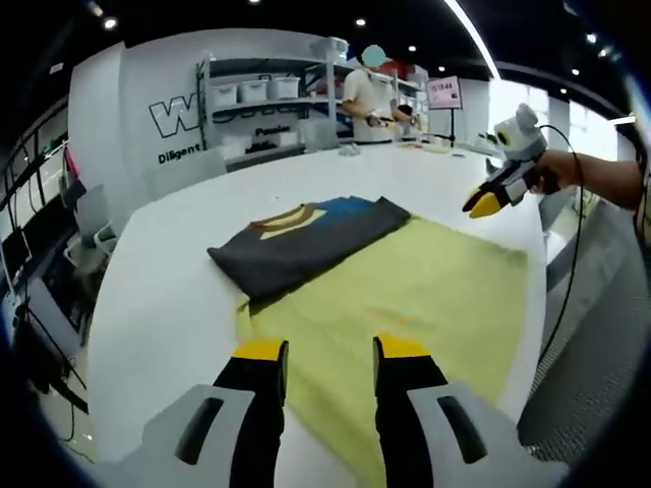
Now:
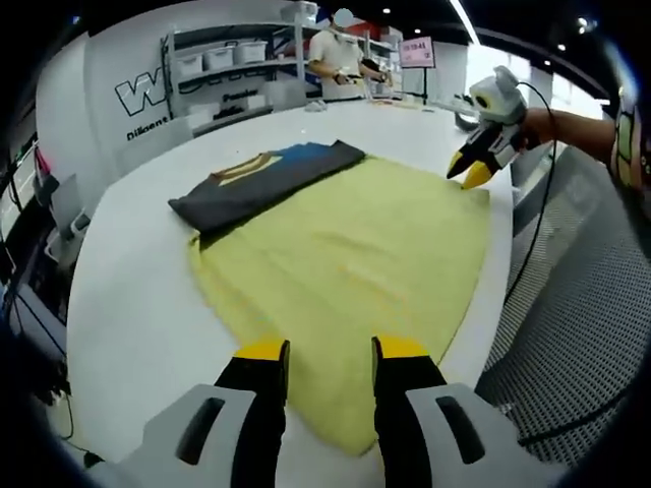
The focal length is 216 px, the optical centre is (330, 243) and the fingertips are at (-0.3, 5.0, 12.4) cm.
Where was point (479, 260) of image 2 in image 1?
[518, 332]
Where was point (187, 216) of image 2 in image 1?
[231, 272]
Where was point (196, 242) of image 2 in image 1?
[246, 308]
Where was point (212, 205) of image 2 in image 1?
[257, 264]
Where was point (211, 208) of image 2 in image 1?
[257, 268]
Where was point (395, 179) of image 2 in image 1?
[440, 244]
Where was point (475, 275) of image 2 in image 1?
[514, 347]
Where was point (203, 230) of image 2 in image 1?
[253, 295]
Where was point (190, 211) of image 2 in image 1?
[235, 269]
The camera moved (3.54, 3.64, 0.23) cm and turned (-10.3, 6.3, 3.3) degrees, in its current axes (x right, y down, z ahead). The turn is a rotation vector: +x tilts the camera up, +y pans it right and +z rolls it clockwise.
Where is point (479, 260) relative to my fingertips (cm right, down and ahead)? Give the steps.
Match in image 1: (518, 332)
Lens distortion: too large to triangulate
Estimated depth ≈ 18.5 cm
Right of the camera ≈ 15.6 cm
Down from the camera ≈ 1.8 cm
From the fingertips = (right, down, depth) - fingertips = (15.6, 1.8, 18.5) - (-0.3, 5.0, 12.4) = (15.9, -3.2, 6.1) cm
Would closing now pinch that exact spot? no
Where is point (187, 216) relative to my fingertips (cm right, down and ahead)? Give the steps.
Match in image 1: (231, 272)
Lens distortion: too large to triangulate
Estimated depth ≈ 23.4 cm
Right of the camera ≈ -18.4 cm
Down from the camera ≈ -3.6 cm
From the fingertips = (right, down, depth) - fingertips = (-18.4, -3.6, 23.4) - (-0.3, 5.0, 12.4) = (-18.1, -8.6, 11.0) cm
Would closing now pinch that exact spot? no
